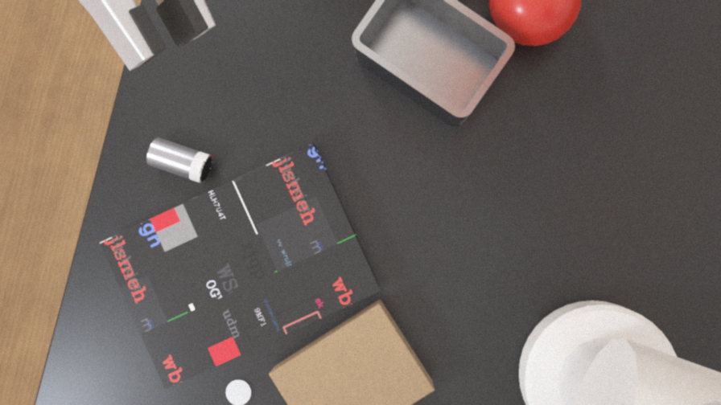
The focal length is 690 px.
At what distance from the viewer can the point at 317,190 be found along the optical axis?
23.04 inches

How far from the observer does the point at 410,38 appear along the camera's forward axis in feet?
1.991

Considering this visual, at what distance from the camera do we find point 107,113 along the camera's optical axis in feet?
4.774

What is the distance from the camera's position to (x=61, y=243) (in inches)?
57.28

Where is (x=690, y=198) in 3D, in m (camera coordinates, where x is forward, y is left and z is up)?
(0.596, -0.287, 0.003)

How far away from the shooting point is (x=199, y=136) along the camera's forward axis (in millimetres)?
617

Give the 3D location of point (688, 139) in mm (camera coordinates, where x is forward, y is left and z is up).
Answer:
(597, -285, 55)

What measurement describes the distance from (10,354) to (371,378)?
117.5 centimetres

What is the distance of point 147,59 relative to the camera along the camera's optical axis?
253mm

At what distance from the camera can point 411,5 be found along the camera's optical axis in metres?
0.607

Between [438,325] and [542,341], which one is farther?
[438,325]

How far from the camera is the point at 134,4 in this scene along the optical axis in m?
0.241

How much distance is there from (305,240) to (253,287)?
0.060 m

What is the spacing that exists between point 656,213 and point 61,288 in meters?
1.247

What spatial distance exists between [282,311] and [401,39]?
0.850ft
